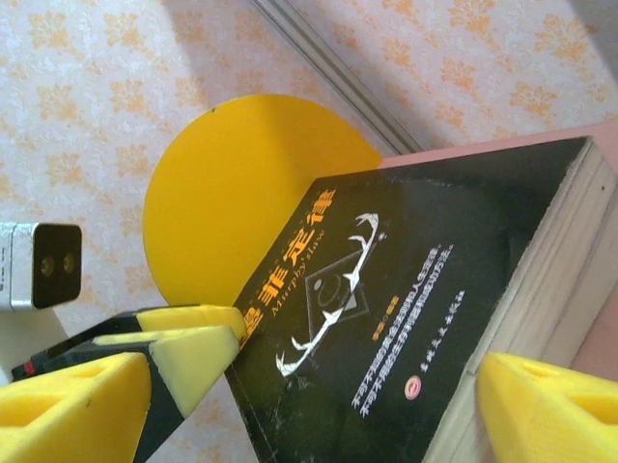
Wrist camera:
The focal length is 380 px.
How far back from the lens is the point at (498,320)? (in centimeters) 10 centimetres
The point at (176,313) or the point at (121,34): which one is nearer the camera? The point at (176,313)
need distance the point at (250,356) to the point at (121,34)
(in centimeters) 55 centimetres
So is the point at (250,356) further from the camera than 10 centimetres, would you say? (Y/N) Y
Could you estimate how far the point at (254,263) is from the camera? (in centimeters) 29 centimetres
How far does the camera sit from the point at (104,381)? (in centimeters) 7 centimetres
